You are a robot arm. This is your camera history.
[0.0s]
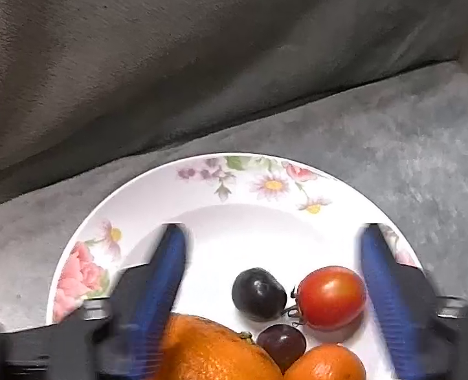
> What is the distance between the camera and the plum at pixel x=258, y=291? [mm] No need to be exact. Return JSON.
{"value_mm": 182}
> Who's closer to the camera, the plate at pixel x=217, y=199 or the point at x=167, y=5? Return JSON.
{"value": "point at x=167, y=5"}
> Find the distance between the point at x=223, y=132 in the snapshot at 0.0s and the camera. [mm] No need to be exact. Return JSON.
{"value_mm": 273}
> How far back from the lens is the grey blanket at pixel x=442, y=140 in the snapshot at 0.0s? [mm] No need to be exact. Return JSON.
{"value_mm": 282}
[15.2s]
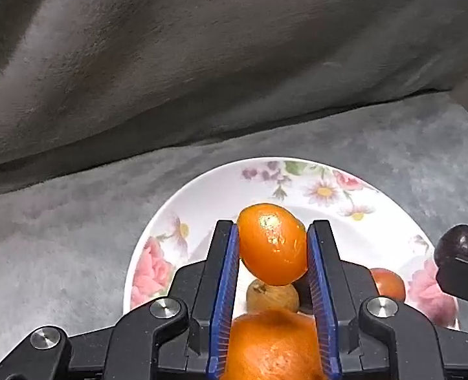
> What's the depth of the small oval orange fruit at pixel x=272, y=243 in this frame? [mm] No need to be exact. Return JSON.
{"value_mm": 124}
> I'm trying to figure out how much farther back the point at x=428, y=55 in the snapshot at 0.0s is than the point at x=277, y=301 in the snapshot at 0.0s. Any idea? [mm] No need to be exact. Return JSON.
{"value_mm": 138}
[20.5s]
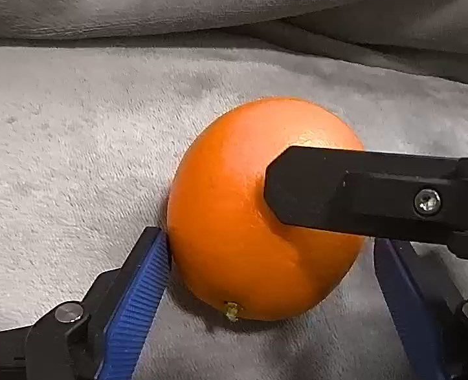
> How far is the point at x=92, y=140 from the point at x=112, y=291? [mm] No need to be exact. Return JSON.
{"value_mm": 80}
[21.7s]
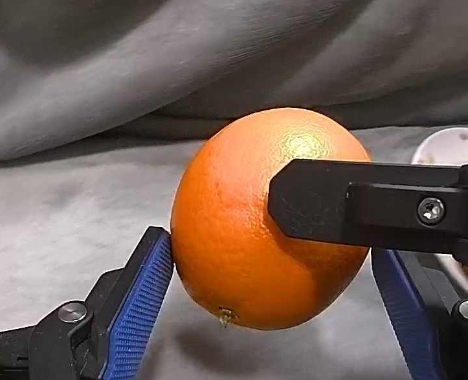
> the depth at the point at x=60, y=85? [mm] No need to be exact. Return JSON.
{"value_mm": 205}
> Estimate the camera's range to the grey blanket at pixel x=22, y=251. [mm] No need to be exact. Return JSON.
{"value_mm": 188}
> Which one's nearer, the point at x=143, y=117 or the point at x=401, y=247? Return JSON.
{"value": "point at x=401, y=247"}
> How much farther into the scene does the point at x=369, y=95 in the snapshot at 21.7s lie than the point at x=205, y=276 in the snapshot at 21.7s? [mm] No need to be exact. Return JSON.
{"value_mm": 170}
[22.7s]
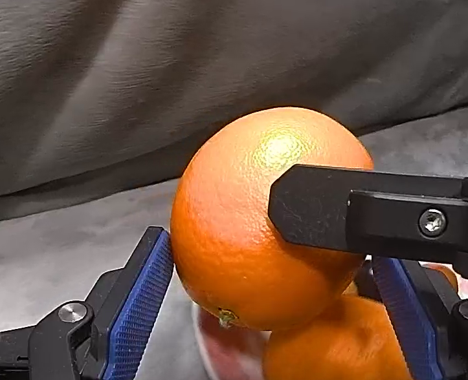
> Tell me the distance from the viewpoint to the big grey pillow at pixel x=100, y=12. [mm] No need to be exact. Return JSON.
{"value_mm": 148}
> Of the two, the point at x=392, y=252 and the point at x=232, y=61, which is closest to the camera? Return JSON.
{"value": "point at x=392, y=252"}
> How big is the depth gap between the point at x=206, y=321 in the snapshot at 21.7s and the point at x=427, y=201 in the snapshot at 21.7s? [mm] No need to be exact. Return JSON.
{"value_mm": 117}
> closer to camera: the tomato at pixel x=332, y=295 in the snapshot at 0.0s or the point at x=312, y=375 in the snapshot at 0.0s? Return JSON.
{"value": "point at x=312, y=375 in the snapshot at 0.0s"}
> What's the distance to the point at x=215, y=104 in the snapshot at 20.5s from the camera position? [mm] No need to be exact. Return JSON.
{"value_mm": 181}
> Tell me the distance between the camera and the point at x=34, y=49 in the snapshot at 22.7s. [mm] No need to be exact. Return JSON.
{"value_mm": 142}
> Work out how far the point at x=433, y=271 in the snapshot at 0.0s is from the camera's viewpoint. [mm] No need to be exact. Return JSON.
{"value_mm": 217}
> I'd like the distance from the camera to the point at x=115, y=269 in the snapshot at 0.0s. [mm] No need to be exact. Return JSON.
{"value_mm": 189}
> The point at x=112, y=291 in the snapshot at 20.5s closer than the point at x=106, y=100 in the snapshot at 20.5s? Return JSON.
{"value": true}
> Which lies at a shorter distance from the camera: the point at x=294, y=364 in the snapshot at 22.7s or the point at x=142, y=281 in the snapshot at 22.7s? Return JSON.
{"value": "point at x=142, y=281 in the snapshot at 22.7s"}
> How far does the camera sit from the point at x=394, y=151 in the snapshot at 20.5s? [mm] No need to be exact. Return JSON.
{"value_mm": 201}
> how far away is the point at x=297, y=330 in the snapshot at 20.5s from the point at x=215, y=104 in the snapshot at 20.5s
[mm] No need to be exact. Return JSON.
{"value_mm": 105}
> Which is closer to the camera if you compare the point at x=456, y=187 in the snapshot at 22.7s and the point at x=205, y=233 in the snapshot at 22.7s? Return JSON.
{"value": "point at x=456, y=187 in the snapshot at 22.7s"}
